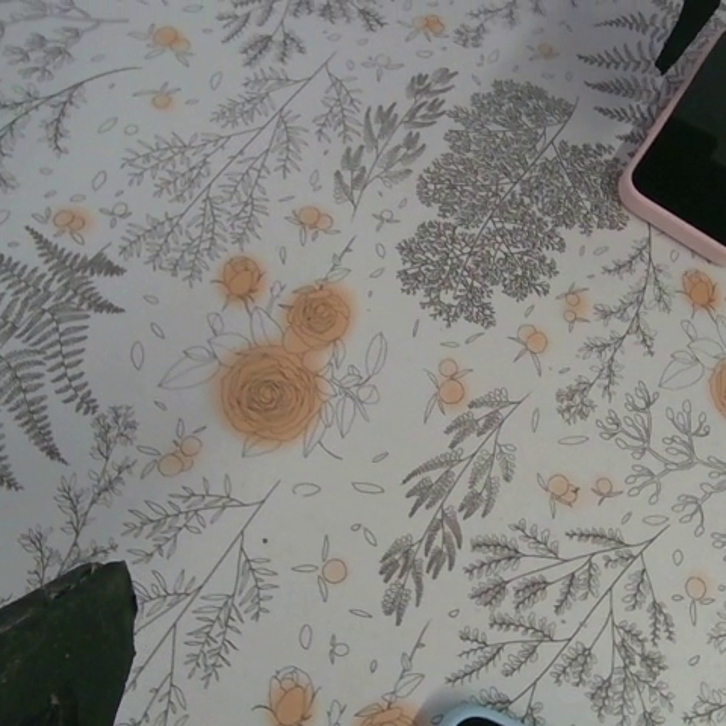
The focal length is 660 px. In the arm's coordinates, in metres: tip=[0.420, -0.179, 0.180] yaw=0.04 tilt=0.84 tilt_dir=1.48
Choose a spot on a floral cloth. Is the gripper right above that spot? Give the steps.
Floral cloth: pixel (248, 325)
Spot straight below the gripper: (380, 622)
Offset right in the image ~ -0.059 m
Offset up in the image ~ 0.120 m
Image right, in the arm's axes = (cos(yaw), sin(yaw)) = (cos(0.04), sin(0.04)) = (0.999, 0.040)
Image up, in the arm's axes = (-sin(yaw), cos(yaw)) = (-0.040, 0.999)
Move = offset right * image right + offset up * image up = -0.059 * (0.999, 0.040) + 0.120 * (-0.040, 0.999) = (-0.064, 0.118) m
New position = tip + move = (0.420, -0.179) + (-0.064, 0.118) = (0.356, -0.061) m
Length of the move = sqrt((-0.064)**2 + 0.118**2) = 0.134 m
Lined up (within 0.02 m)? 0.134 >= 0.02, so no
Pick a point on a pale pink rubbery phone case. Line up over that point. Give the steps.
Pale pink rubbery phone case: pixel (636, 203)
Spot straight below the gripper: (380, 622)
Offset right in the image ~ 0.125 m
Offset up in the image ~ 0.196 m
Image right, in the arm's axes = (cos(yaw), sin(yaw)) = (cos(0.04), sin(0.04)) = (0.999, 0.040)
Image up, in the arm's axes = (-sin(yaw), cos(yaw)) = (-0.040, 0.999)
Move = offset right * image right + offset up * image up = 0.125 * (0.999, 0.040) + 0.196 * (-0.040, 0.999) = (0.117, 0.201) m
New position = tip + move = (0.420, -0.179) + (0.117, 0.201) = (0.537, 0.022) m
Length of the move = sqrt(0.117**2 + 0.201**2) = 0.233 m
Lined up before the move (within 0.02 m)? 0.233 >= 0.02, so no
